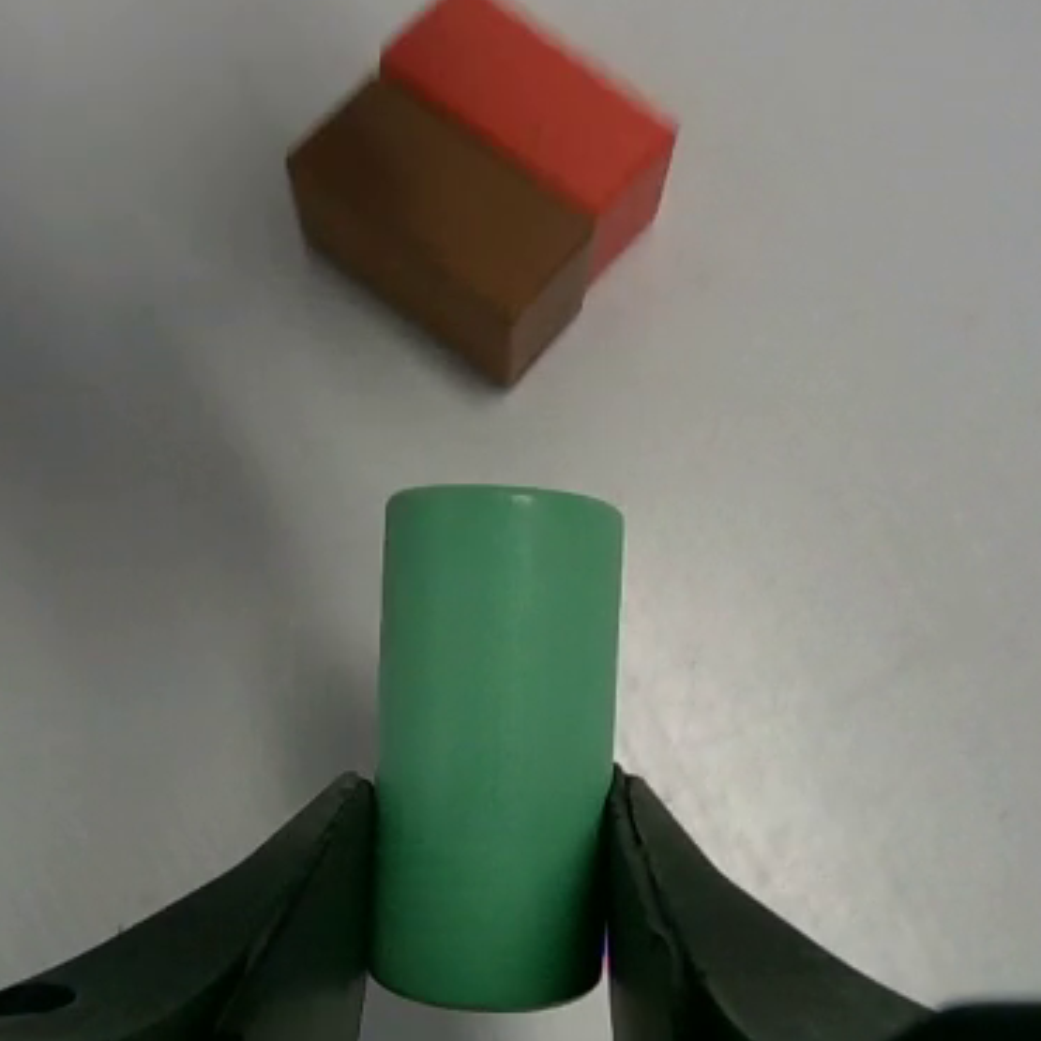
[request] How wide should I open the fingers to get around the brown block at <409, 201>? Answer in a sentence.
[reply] The real-world width of the brown block at <409, 201> is close to 38mm.
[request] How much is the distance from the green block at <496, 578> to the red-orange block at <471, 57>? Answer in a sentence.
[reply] Measured in 3D, the distance from the green block at <496, 578> to the red-orange block at <471, 57> is 159mm.
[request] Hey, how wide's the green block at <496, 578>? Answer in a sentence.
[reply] The breadth of the green block at <496, 578> is about 27mm.
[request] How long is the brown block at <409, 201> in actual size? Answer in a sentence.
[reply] The overall length of the brown block at <409, 201> works out to 64mm.
